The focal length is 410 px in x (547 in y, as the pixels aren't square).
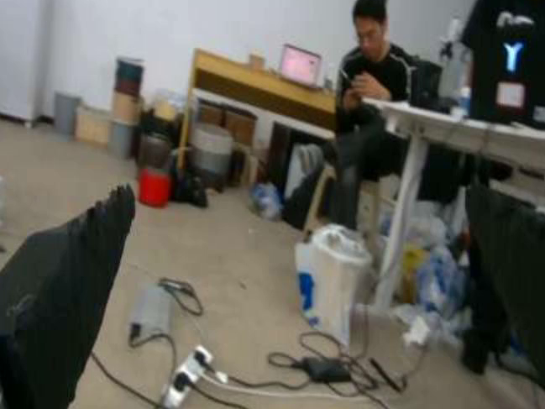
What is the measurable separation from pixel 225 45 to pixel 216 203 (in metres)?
1.504

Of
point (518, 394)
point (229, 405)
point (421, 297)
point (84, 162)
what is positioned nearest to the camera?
point (229, 405)

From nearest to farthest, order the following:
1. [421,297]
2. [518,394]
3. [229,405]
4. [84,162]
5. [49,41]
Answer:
1. [229,405]
2. [518,394]
3. [421,297]
4. [84,162]
5. [49,41]

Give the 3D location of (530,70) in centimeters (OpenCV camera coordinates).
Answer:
(79.9, -31.1, 126.2)

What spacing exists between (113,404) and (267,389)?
1.462ft

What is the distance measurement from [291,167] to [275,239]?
0.695 meters

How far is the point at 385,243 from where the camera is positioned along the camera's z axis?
271.8cm

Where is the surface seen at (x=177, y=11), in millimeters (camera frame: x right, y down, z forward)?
(-876, -1340, 3759)

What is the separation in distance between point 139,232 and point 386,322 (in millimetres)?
1253

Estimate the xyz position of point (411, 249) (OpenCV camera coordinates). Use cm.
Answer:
(79.7, 19.5, 233.6)

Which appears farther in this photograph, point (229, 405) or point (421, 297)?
point (421, 297)

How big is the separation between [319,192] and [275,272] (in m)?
0.693

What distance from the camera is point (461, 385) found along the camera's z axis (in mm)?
1611

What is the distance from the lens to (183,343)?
131.0 cm

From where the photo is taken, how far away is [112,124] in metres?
3.264

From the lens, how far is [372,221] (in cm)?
254.1

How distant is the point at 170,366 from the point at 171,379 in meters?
0.073

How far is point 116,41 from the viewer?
3700 millimetres

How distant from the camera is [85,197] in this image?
226.6cm

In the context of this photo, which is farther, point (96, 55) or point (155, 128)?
point (96, 55)

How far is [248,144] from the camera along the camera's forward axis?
12.597ft

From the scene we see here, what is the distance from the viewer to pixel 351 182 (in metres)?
2.158
